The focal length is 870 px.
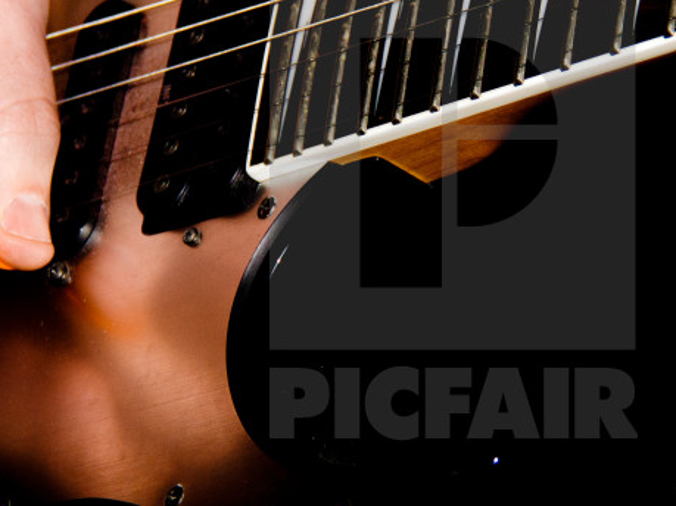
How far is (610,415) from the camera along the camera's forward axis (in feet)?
2.50

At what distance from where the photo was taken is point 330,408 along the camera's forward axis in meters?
0.81

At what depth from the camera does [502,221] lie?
82cm

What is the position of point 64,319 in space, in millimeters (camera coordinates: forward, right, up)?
(932, -268, -62)

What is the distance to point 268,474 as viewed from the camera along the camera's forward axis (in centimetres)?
83

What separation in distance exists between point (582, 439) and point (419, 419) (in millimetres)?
142

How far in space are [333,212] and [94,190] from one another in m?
0.26

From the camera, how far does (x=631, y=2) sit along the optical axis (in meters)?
0.61

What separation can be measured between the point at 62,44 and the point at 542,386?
0.65 metres

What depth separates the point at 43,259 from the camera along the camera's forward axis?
2.53ft

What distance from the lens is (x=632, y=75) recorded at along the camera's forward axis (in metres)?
0.74

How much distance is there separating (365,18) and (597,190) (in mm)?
270

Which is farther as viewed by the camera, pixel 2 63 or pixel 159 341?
pixel 159 341

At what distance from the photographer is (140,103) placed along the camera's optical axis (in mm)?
936

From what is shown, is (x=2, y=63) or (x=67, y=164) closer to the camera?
(x=2, y=63)

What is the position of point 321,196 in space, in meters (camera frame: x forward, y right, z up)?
(0.83, -0.01, 0.05)

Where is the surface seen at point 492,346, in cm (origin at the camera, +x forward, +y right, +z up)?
(79, 14, -8)

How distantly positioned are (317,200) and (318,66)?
0.41 ft

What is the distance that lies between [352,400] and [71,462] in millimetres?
304

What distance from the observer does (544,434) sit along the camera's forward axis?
76 cm
